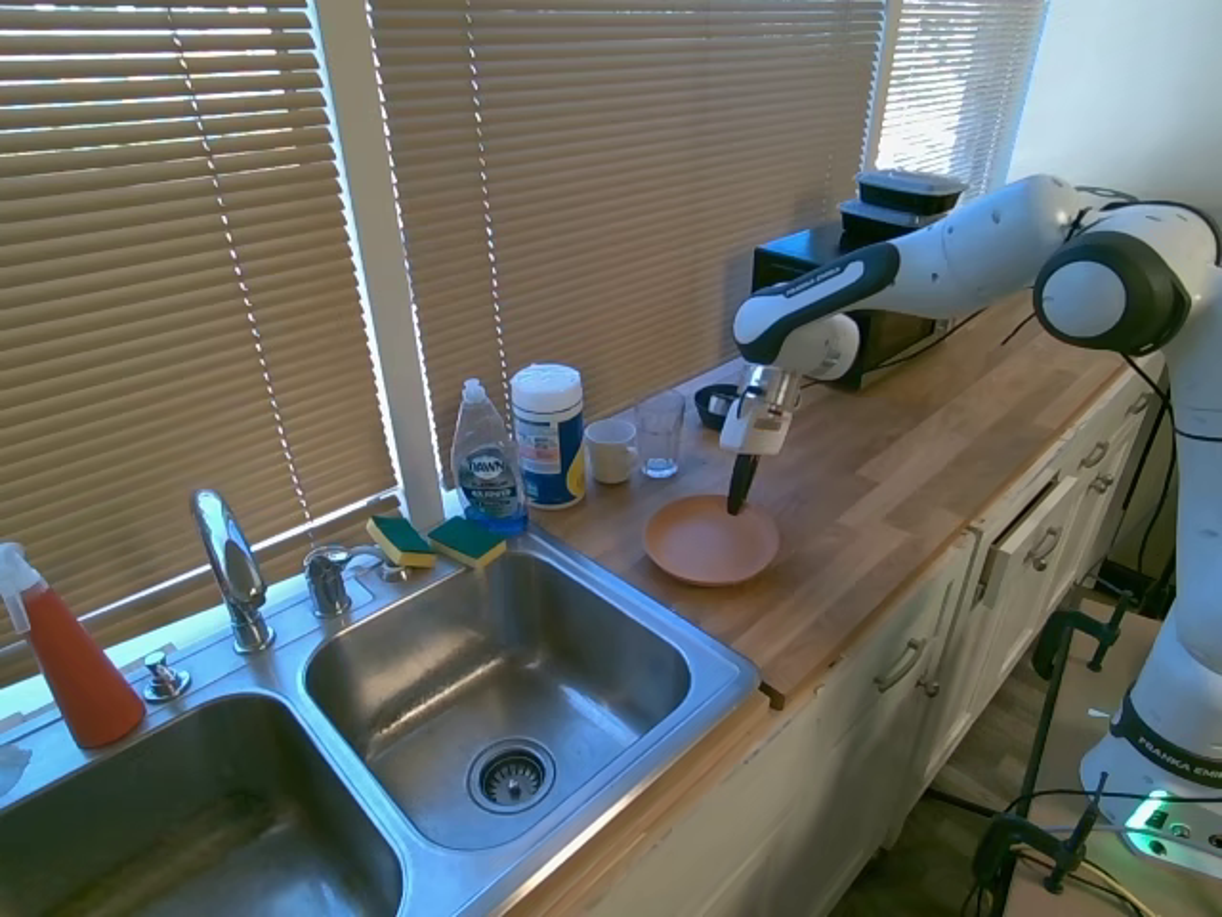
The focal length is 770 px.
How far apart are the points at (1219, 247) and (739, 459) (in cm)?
60.6
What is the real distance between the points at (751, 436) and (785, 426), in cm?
14.6
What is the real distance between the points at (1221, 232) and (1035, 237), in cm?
16.0
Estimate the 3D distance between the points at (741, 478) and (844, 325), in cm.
27.0
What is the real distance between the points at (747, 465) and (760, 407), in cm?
9.6
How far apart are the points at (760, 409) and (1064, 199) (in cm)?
45.9
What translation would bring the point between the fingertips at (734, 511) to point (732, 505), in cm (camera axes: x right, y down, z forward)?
-0.4, -0.9, -0.8
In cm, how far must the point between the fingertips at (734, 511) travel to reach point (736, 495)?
2.8
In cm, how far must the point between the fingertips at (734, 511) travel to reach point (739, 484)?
4.7
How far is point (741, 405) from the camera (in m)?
1.068
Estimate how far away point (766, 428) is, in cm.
114.3
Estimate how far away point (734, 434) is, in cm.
107.0
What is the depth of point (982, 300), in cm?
82.7
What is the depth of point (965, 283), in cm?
81.4
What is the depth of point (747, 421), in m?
1.066
